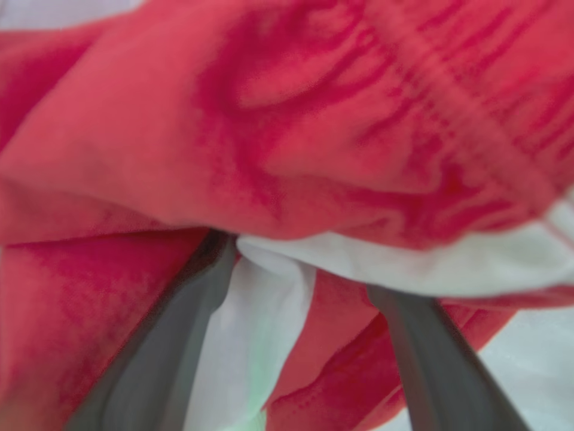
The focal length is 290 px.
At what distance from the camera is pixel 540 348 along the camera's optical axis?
0.122 m

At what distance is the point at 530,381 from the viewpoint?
0.123m

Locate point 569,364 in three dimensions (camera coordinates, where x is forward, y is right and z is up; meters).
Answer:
(0.117, 0.119, -0.063)

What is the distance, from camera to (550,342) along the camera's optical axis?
4.73 inches

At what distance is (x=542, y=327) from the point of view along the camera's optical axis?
0.398ft

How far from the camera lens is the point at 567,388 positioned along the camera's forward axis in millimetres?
117

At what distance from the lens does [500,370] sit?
126 millimetres

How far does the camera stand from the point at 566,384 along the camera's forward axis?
0.118 meters

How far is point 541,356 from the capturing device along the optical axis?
122 millimetres

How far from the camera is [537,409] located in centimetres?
12.2
